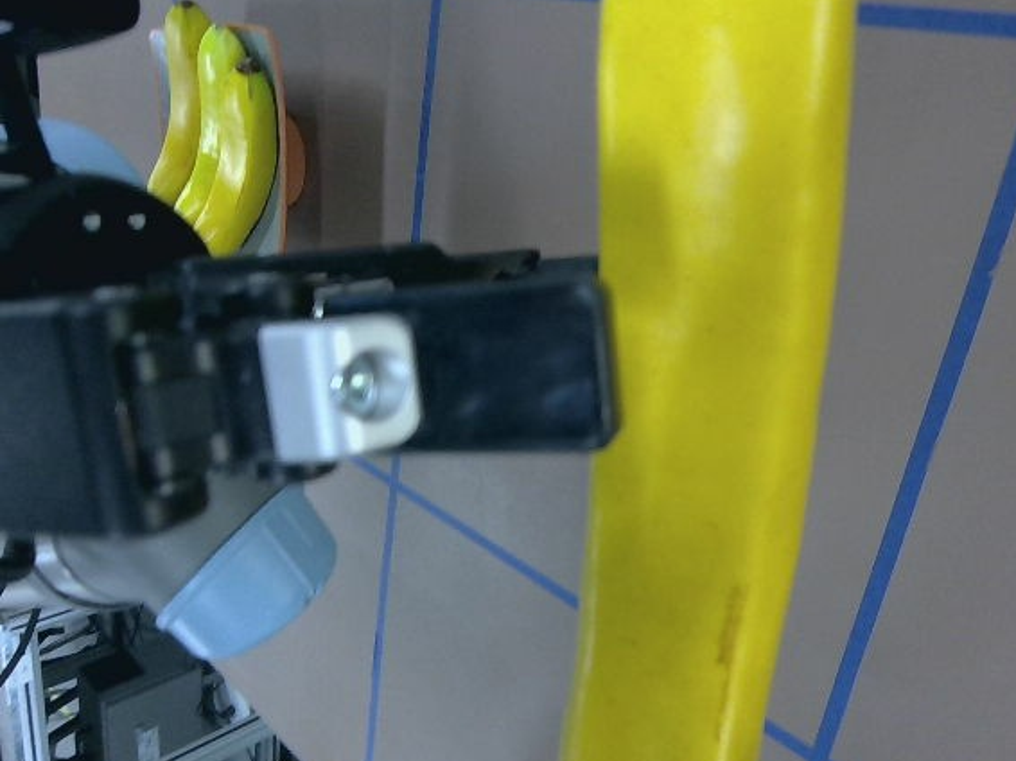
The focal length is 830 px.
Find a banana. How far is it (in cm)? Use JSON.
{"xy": [248, 124], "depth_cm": 64.7}
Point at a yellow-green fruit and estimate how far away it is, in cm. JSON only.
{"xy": [221, 49], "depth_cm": 63.5}
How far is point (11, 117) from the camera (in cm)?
20.0
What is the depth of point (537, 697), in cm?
63.5
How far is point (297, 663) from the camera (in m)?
0.89
